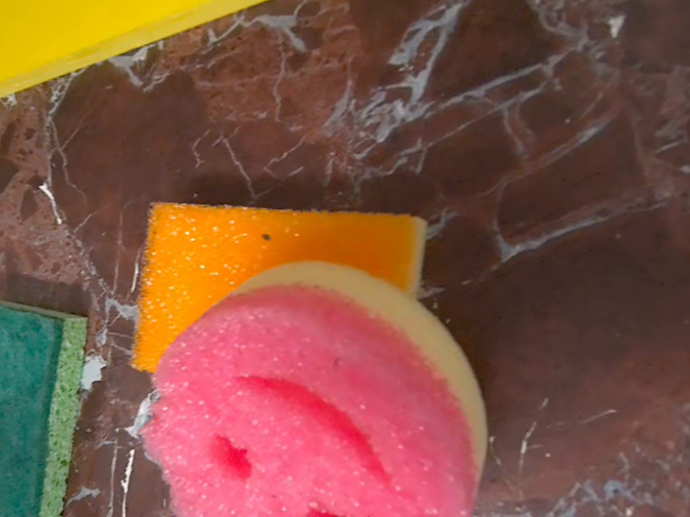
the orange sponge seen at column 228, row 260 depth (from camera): 21.8 centimeters.
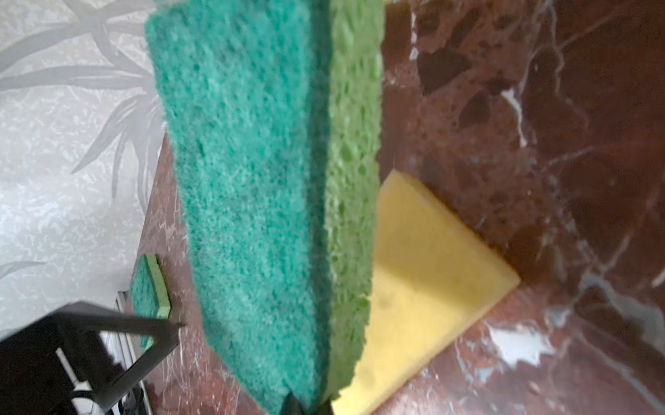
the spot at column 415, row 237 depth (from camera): 15.2 centimeters.
